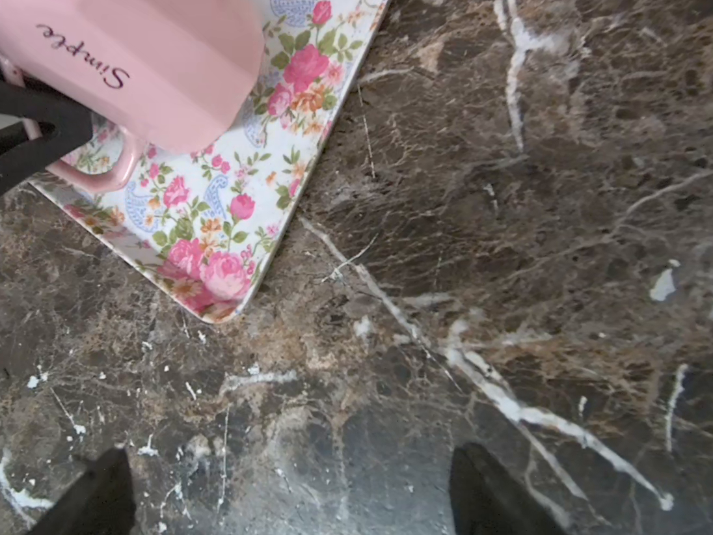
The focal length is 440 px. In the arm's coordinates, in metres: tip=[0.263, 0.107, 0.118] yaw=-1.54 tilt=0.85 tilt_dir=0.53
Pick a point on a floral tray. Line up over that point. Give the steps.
Floral tray: pixel (201, 213)
Going straight down, the gripper lands at: (410, 404)
Error right in the picture ≈ -0.111 m
Error up in the picture ≈ 0.091 m
Picture right, in the arm's axes = (cos(yaw), sin(yaw)) = (cos(-1.54), sin(-1.54)) = (0.031, -1.000)
Picture up, in the arm's axes = (-sin(yaw), cos(yaw)) = (1.000, 0.031)
Move = error right × picture right + error up × picture up = -0.111 × (0.031, -1.000) + 0.091 × (1.000, 0.031) = (0.088, 0.114) m
New position = tip + move = (0.263, 0.107) + (0.088, 0.114) = (0.351, 0.221) m
Length of the move = √(0.088² + 0.114²) = 0.144 m
Lined up before moving (within 0.02 m)? 0.144 ≥ 0.02, so no
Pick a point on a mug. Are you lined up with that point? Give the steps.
Mug: pixel (97, 4)
Going straight down, the gripper lands at: (410, 404)
Error right in the picture ≈ -0.079 m
Error up in the picture ≈ 0.138 m
Picture right, in the arm's axes = (cos(yaw), sin(yaw)) = (cos(-1.54), sin(-1.54)) = (0.031, -1.000)
Picture up, in the arm's axes = (-sin(yaw), cos(yaw)) = (1.000, 0.031)
Move = error right × picture right + error up × picture up = -0.079 × (0.031, -1.000) + 0.138 × (1.000, 0.031) = (0.136, 0.083) m
New position = tip + move = (0.263, 0.107) + (0.136, 0.083) = (0.399, 0.190) m
Length of the move = √(0.136² + 0.083²) = 0.159 m
Lined up (within 0.02 m)? 0.159 ≥ 0.02, so no
